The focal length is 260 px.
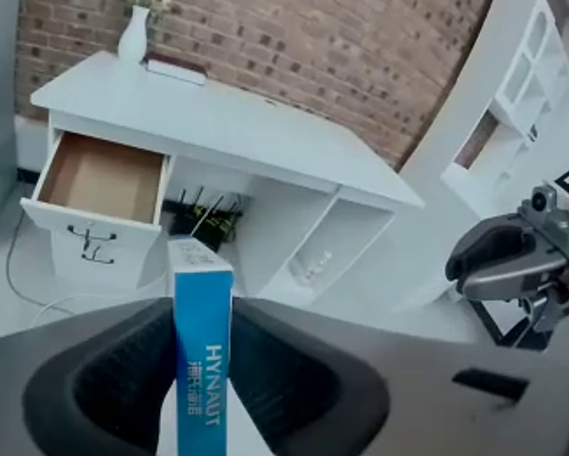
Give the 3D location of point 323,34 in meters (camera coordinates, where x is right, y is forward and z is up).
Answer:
(0.231, 1.043, 0.869)

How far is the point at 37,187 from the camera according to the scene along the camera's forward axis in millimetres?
418

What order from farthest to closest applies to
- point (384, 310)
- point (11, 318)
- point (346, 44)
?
point (384, 310) → point (346, 44) → point (11, 318)

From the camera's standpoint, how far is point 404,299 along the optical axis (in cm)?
171.1

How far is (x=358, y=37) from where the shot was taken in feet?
3.66

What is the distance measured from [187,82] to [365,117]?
105.4 centimetres

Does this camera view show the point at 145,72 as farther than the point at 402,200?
No

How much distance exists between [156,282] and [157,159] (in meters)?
0.61

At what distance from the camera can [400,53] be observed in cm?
125.8

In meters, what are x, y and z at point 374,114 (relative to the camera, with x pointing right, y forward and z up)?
(0.549, 1.476, 0.633)

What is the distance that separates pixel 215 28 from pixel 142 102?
22.96 inches

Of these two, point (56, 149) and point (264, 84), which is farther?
point (264, 84)

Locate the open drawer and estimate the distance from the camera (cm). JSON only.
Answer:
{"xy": [102, 179], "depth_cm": 60.9}

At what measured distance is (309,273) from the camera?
1.37 metres

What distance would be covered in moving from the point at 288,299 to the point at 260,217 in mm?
430

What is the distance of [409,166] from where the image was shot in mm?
1755

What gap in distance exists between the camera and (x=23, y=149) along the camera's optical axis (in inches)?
31.98

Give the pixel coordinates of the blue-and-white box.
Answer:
(201, 366)

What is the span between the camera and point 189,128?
1.913ft
